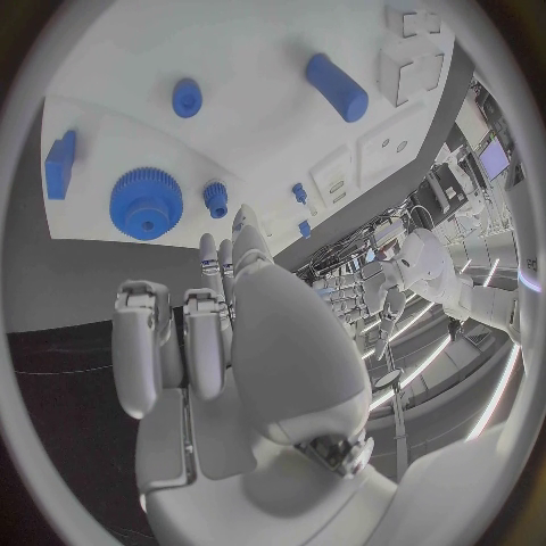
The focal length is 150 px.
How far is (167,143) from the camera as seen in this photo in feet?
0.236

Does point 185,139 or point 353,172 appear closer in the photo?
point 185,139

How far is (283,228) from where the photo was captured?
10.33 inches

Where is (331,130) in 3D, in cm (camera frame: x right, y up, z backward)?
(5.9, 10.8, -11.3)

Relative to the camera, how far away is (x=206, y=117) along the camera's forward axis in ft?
0.214

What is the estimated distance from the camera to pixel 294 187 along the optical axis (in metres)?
0.174

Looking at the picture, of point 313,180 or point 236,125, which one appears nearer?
point 236,125

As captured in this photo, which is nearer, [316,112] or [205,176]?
[316,112]

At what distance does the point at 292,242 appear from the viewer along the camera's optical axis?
13.84 inches

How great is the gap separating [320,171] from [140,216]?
176mm

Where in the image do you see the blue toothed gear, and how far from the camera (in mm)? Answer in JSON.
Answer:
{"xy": [146, 204], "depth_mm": 83}

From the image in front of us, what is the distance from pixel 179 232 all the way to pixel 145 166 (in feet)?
0.265

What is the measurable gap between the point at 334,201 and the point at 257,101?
0.203 m

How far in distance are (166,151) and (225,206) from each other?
2.37 inches

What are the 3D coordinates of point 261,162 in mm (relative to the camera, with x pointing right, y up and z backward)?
(-6, 76, -118)

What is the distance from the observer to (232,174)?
0.119 metres

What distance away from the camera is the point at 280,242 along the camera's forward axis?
1.036 ft

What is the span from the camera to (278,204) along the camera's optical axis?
192mm
